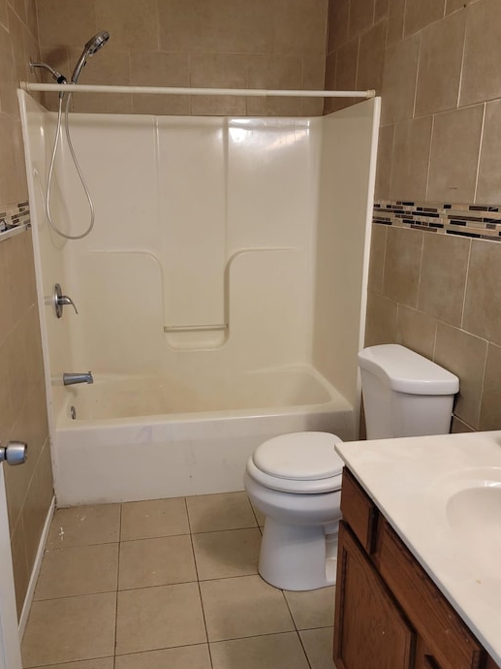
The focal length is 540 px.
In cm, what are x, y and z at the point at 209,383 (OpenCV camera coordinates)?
(-23, 28, 312)

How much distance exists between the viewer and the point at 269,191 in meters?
2.98

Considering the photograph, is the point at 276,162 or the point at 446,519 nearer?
the point at 446,519

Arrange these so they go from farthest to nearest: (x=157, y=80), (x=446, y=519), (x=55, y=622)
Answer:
(x=157, y=80) > (x=55, y=622) > (x=446, y=519)

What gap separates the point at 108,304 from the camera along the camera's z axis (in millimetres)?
2954

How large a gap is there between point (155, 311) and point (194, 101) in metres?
1.13

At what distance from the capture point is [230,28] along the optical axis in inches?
109

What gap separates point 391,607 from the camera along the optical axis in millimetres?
1133

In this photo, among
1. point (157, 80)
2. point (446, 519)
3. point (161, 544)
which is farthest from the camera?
point (157, 80)

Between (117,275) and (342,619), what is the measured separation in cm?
207

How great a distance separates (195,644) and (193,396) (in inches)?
58.4

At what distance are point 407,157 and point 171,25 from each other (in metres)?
1.48

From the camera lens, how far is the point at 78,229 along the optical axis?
285 cm

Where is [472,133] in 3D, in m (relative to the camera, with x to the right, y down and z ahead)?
(0.67, -0.61, 1.66)

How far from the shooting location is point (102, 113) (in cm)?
274

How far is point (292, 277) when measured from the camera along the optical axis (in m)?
3.10

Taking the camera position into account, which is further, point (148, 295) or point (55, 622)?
point (148, 295)

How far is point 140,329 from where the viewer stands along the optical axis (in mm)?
3019

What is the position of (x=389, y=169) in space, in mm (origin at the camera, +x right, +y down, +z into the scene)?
(556, -665, 2195)

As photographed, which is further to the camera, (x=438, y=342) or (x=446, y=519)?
(x=438, y=342)

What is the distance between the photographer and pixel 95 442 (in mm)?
2410

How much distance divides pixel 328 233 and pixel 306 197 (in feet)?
0.93

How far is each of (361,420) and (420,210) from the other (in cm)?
104
